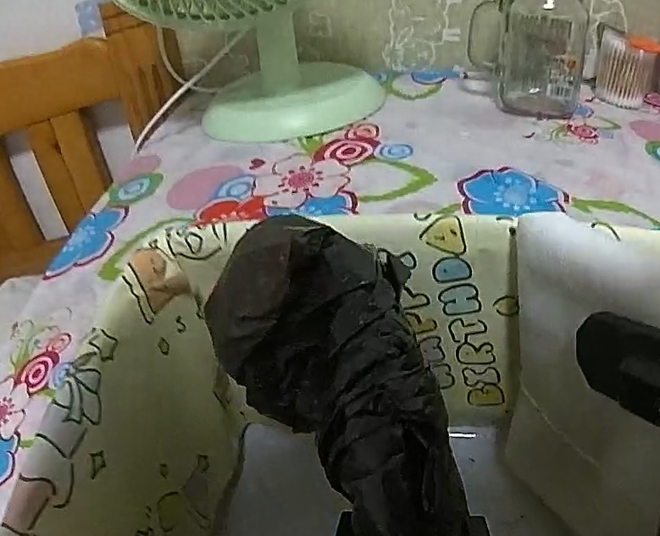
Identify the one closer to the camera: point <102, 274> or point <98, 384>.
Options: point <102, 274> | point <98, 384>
point <98, 384>

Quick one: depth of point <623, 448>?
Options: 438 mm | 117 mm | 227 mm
117 mm

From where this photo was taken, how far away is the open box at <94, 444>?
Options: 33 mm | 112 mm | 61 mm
112 mm

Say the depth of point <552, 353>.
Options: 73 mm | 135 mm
135 mm

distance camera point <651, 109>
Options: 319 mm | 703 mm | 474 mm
474 mm

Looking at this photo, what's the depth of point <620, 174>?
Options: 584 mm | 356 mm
356 mm

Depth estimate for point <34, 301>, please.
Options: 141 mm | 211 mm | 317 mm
317 mm

